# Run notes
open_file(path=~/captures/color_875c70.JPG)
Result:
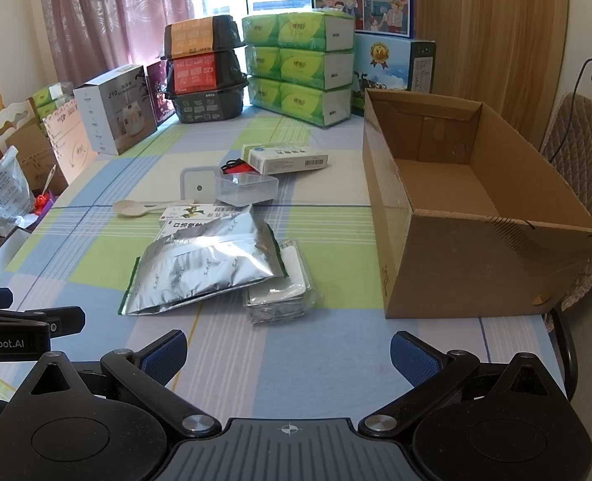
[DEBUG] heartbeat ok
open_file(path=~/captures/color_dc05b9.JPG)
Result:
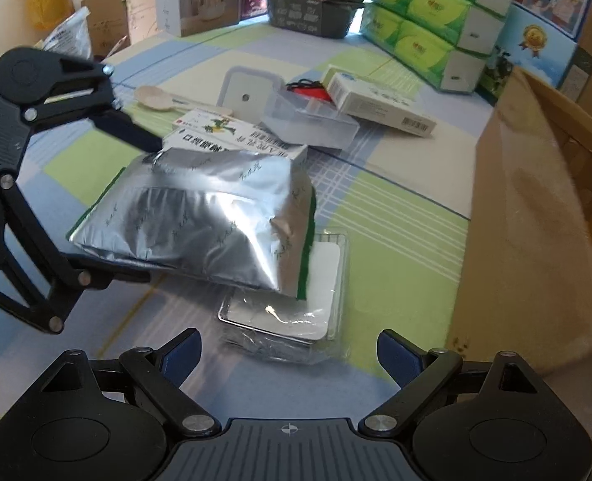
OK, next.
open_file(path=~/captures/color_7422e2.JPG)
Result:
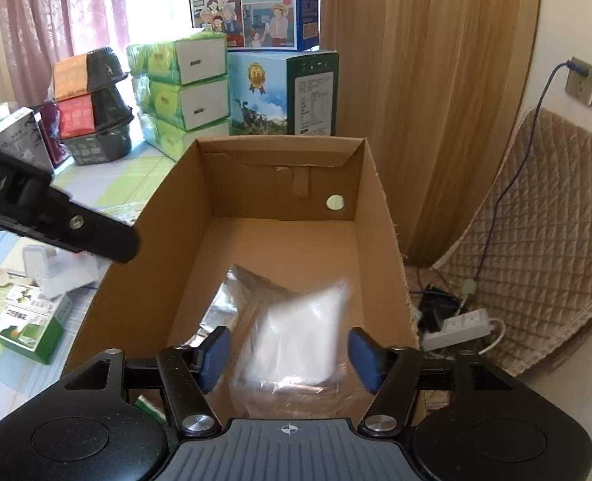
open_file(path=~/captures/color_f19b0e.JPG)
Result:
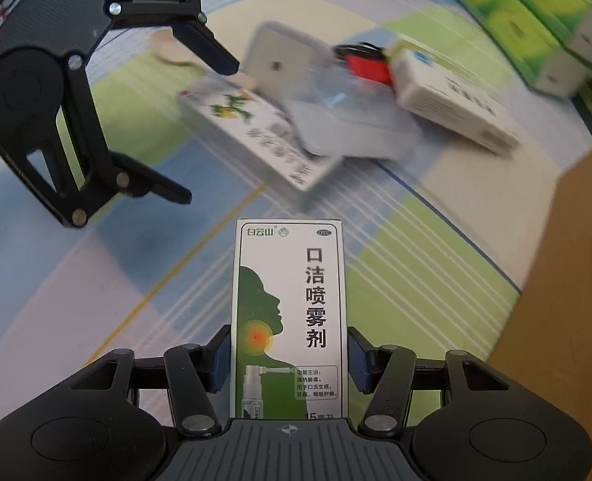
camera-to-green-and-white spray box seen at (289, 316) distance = 12.9 cm
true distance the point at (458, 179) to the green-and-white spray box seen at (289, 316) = 16.7 cm
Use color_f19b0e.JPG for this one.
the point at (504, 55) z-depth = 29.2 cm
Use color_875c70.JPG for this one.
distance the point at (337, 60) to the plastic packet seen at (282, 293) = 49.3 cm
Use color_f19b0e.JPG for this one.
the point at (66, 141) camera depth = 19.4 cm
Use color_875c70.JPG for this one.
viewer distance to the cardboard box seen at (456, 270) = 23.7 cm
